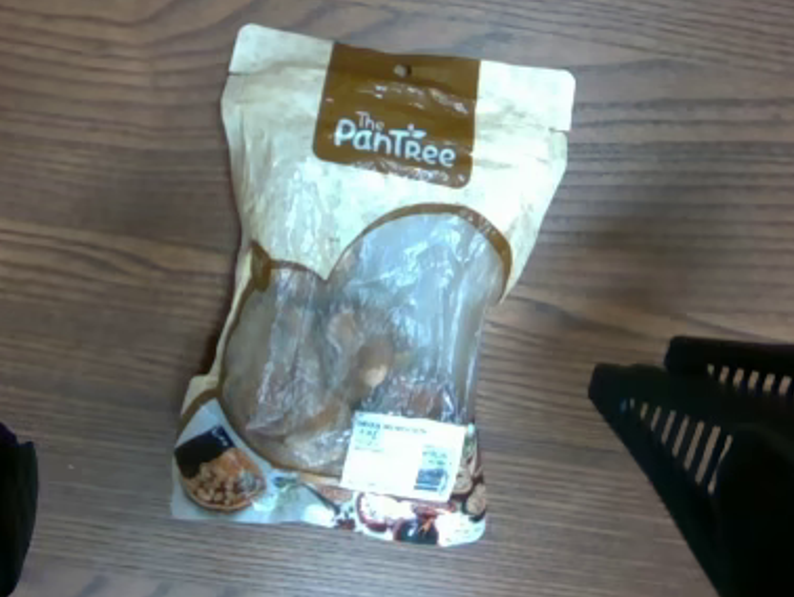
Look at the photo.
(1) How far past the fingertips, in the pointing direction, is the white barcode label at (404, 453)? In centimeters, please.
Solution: 15.1 centimeters
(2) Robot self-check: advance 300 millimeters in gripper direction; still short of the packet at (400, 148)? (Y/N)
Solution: N
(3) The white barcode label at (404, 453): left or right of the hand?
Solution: Right
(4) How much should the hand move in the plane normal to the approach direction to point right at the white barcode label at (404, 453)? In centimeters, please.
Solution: 2.0 centimeters to the right, 14.7 centimeters down
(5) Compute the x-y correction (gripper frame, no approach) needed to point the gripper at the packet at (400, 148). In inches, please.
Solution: 0.7 inches to the right, 1.2 inches down
